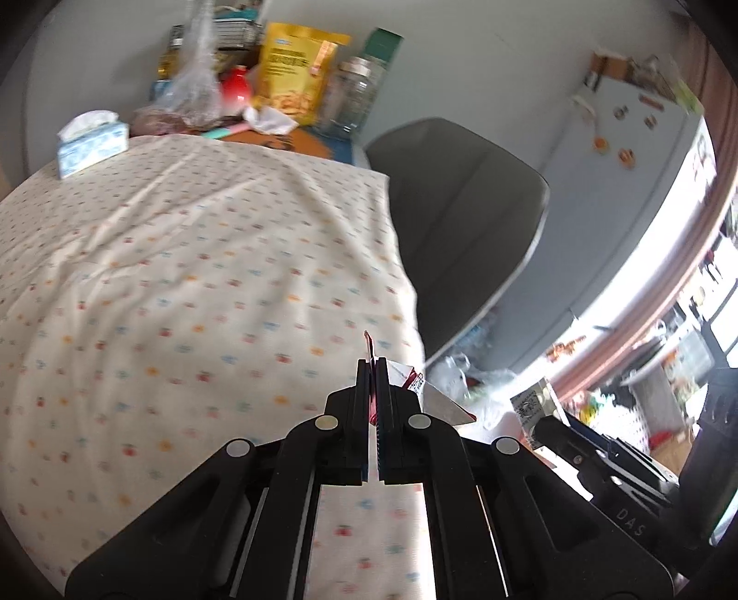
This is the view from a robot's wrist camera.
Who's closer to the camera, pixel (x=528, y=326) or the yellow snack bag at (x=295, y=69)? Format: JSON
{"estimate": "yellow snack bag at (x=295, y=69)"}

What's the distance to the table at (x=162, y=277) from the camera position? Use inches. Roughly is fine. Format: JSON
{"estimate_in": 7}

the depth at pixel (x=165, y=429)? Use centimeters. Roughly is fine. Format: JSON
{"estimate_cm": 12}

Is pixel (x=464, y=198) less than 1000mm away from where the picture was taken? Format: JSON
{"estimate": true}

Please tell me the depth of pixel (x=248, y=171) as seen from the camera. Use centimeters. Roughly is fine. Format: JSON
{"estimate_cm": 36}

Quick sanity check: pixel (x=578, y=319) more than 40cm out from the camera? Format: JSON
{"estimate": true}

